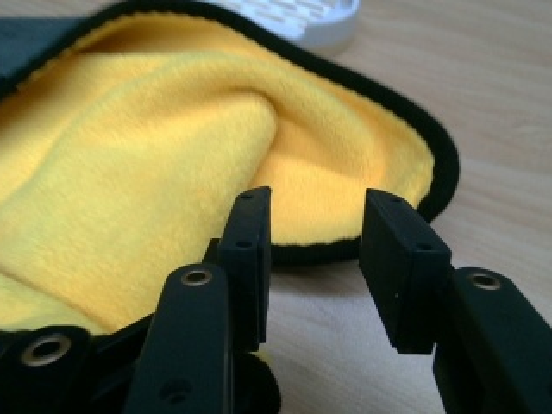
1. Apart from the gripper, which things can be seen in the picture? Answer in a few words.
Yellow cloth with black edging, white plastic item, wood-grain surface
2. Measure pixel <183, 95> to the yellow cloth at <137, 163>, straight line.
3.9cm.
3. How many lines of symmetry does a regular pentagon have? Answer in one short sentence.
A regular pentagon has five lines of symmetry.
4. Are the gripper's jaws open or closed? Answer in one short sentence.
The gripper's jaws are open.
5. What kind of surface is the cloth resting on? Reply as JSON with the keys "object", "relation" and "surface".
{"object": "cloth", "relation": "on", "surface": "light wood-grain surface"}
